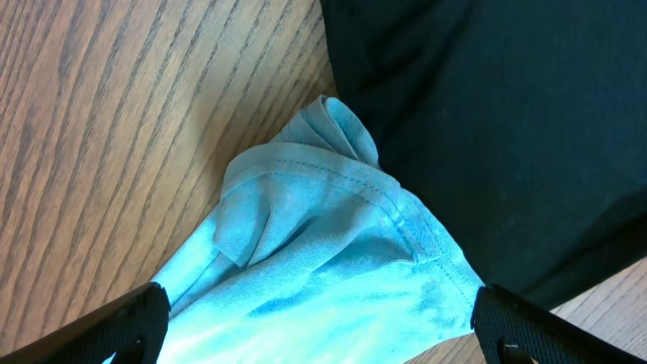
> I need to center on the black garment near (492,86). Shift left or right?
right
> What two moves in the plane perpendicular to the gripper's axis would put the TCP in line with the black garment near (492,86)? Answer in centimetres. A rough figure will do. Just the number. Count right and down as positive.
[9, -5]
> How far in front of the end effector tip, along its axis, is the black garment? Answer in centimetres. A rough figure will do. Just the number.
10
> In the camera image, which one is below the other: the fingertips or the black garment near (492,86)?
the fingertips
